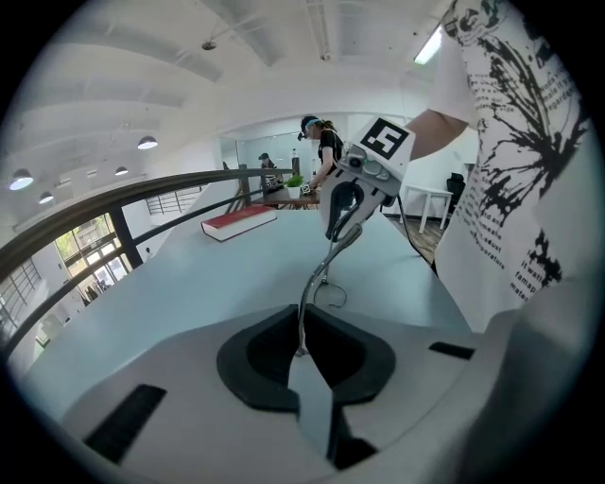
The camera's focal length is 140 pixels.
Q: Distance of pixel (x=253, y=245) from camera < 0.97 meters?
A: yep
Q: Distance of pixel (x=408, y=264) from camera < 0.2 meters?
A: nope
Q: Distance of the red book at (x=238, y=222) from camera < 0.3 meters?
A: nope
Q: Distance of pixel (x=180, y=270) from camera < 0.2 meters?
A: nope
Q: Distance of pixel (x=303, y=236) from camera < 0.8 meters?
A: yep
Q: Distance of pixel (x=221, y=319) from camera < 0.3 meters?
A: yep
